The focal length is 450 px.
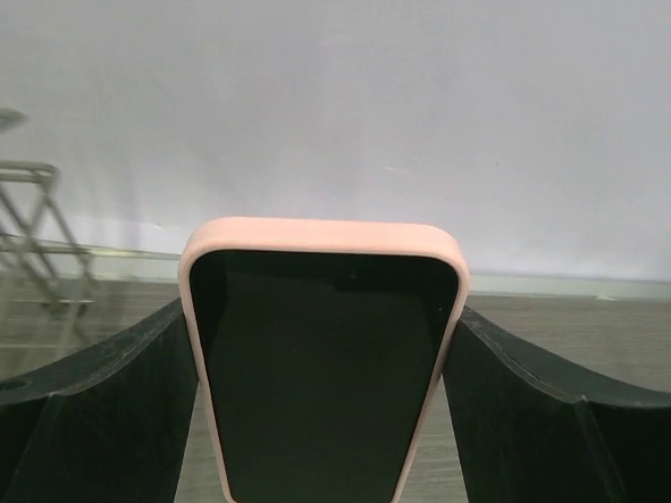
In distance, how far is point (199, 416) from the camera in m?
0.338

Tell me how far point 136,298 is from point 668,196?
49.5cm

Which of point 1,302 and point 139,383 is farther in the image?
point 1,302

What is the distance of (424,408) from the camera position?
0.142 m

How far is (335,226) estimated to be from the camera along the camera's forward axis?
0.108 m

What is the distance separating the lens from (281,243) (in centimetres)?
10.3

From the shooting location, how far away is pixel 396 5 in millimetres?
278

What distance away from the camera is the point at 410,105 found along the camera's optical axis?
33.9cm

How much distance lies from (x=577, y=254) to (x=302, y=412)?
0.443 meters

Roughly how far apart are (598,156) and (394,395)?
34.1 centimetres

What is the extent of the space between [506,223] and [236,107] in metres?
0.279

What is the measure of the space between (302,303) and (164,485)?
0.192 feet

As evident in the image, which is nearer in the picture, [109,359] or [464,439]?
[109,359]

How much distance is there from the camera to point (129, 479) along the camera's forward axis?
0.304 feet

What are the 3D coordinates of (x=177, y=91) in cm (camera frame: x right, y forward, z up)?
(-11.7, 32.7, 11.9)

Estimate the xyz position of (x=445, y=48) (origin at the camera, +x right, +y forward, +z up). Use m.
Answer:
(0.074, 0.300, 0.137)

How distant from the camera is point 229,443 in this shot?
151mm

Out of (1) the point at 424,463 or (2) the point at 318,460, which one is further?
(1) the point at 424,463

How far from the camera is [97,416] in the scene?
0.261 ft

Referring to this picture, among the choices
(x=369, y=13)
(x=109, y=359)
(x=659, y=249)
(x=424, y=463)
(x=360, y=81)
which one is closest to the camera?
(x=109, y=359)

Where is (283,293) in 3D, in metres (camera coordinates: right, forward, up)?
(-0.013, 0.112, -0.011)

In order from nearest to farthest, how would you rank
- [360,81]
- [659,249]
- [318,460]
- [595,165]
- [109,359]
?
1. [109,359]
2. [318,460]
3. [360,81]
4. [595,165]
5. [659,249]

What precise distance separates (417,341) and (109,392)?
0.254 feet
